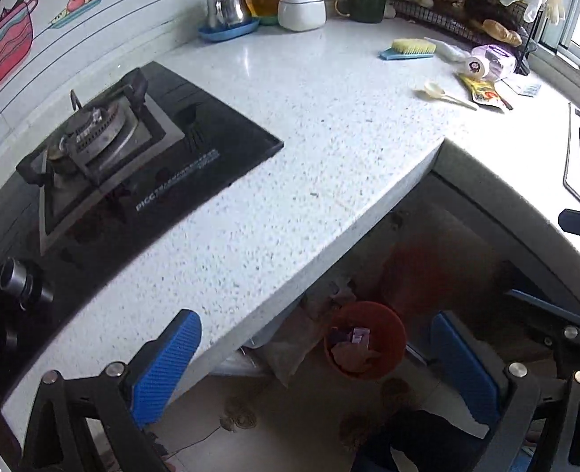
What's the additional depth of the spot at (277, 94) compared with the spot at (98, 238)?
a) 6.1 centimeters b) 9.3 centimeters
b)
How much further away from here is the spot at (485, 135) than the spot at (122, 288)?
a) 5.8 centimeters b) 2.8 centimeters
a)
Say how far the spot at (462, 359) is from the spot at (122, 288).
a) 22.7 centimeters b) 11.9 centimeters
a)
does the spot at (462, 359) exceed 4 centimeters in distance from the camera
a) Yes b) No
a)
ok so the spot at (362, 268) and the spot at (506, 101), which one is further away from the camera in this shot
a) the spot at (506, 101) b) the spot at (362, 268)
b)
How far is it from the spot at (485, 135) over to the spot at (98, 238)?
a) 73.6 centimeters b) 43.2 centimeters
b)
